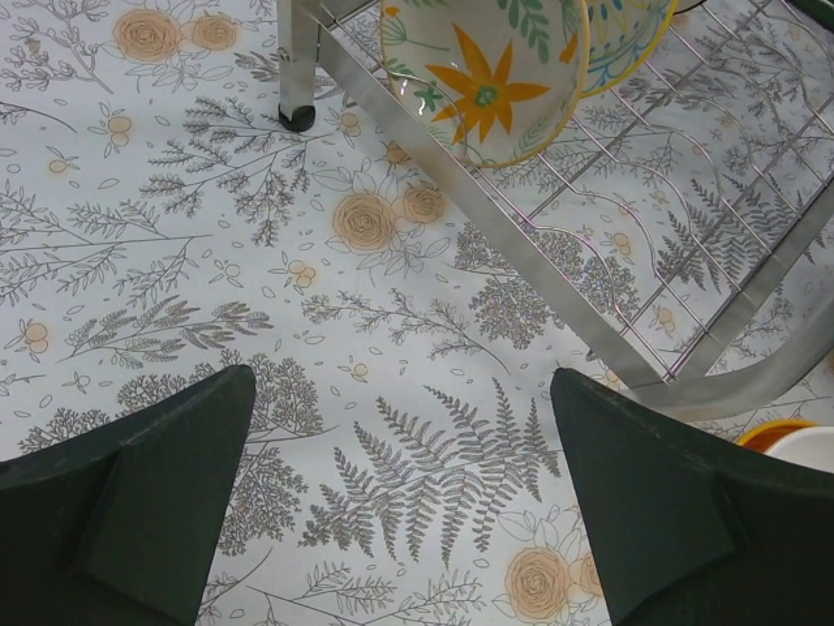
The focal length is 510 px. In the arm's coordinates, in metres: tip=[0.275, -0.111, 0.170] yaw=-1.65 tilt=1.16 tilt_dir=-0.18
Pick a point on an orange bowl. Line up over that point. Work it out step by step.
Orange bowl: at (786, 427)
Where the gripper would land: (345, 419)
Gap right in the picture ≈ 0.242 m
Gap up in the picture ≈ -0.005 m
Picture right, in the arm's axes = (cos(yaw), sin(yaw)) = (cos(-1.65), sin(-1.65)) = (-0.079, -0.997)
Picture up, in the arm's axes = (-sin(yaw), cos(yaw)) = (0.997, -0.079)
Move = gap right × picture right + gap up × picture up = 0.242 × (-0.079, -0.997) + (-0.005) × (0.997, -0.079) = (-0.024, -0.241) m
Goal = tip + move = (0.275, -0.111) + (-0.024, -0.241) = (0.251, -0.352) m
Distance to move = √((-0.024)² + (-0.241)²) = 0.242 m
Lined up before the move (within 0.02 m)? 0.242 ≥ 0.02, so no
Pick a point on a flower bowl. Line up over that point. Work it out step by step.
Flower bowl: at (490, 72)
Where the gripper would land: (345, 419)
Gap right in the picture ≈ 0.071 m
Gap up in the picture ≈ 0.195 m
Picture right, in the arm's axes = (cos(yaw), sin(yaw)) = (cos(-1.65), sin(-1.65)) = (-0.079, -0.997)
Picture up, in the arm's axes = (-sin(yaw), cos(yaw)) = (0.997, -0.079)
Move = gap right × picture right + gap up × picture up = 0.071 × (-0.079, -0.997) + 0.195 × (0.997, -0.079) = (0.189, -0.086) m
Goal = tip + move = (0.275, -0.111) + (0.189, -0.086) = (0.464, -0.197) m
Distance to move = √(0.189² + (-0.086)²) = 0.208 m
Lined up before the move (within 0.02 m)? 0.208 ≥ 0.02, so no
